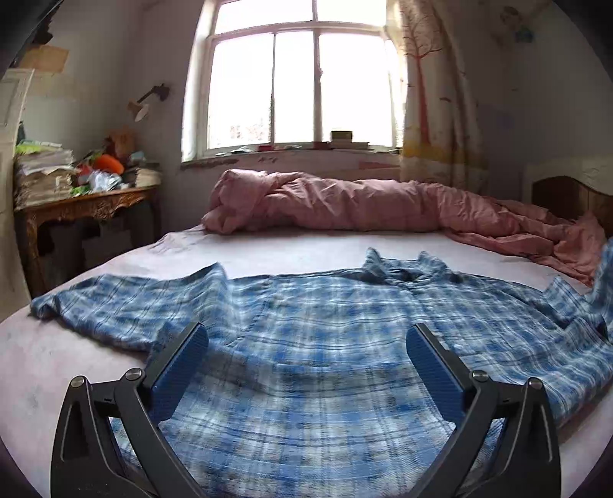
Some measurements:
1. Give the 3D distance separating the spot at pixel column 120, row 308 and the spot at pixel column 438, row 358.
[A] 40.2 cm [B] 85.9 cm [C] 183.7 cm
A
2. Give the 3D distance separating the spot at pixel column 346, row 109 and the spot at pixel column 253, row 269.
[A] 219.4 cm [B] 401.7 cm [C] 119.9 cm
C
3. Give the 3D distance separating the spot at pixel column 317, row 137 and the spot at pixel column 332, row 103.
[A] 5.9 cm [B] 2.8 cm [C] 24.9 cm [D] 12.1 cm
C
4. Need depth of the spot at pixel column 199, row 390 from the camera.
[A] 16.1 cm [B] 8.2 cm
A
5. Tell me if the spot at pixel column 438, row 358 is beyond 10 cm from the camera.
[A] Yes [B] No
B
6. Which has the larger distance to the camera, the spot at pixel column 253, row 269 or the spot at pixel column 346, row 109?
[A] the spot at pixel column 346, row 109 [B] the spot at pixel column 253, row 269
A
